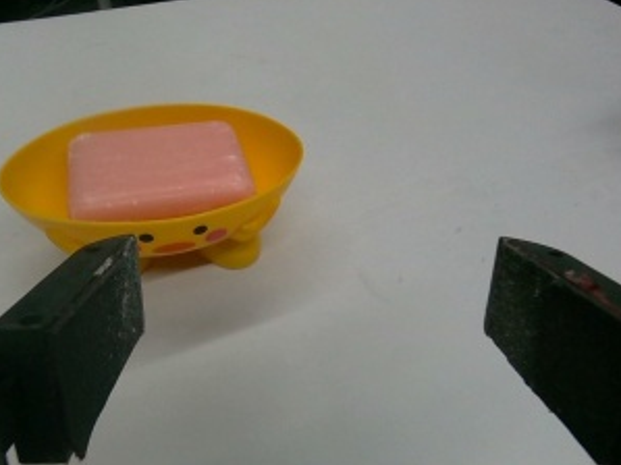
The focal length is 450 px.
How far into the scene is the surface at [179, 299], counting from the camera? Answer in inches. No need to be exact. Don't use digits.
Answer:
eight inches
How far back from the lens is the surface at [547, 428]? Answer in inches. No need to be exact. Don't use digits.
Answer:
eight inches
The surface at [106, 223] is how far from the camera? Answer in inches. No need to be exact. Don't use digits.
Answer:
six inches
